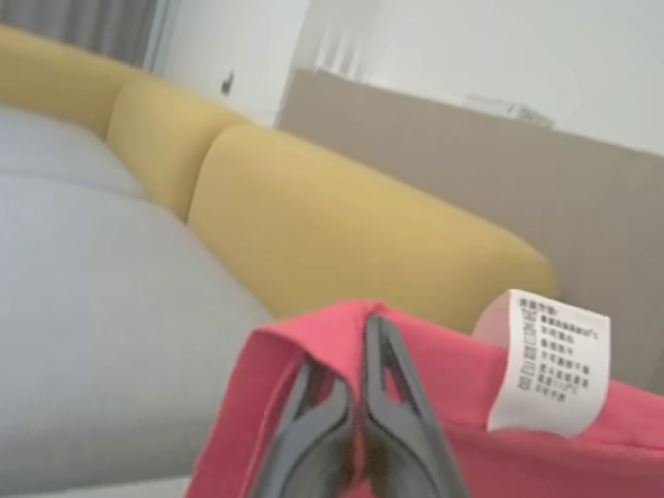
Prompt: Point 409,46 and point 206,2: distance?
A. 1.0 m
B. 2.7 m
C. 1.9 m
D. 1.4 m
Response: D

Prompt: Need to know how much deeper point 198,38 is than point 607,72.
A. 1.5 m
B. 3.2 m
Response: A

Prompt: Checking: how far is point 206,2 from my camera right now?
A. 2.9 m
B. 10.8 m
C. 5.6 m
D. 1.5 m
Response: A

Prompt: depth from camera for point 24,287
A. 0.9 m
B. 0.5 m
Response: A

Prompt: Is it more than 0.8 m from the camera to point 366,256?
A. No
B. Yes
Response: B

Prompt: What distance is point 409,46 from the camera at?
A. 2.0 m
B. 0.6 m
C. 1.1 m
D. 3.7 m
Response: A

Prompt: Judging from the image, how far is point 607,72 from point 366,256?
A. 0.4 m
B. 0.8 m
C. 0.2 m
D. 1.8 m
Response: B

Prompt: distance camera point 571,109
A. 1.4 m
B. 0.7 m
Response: A

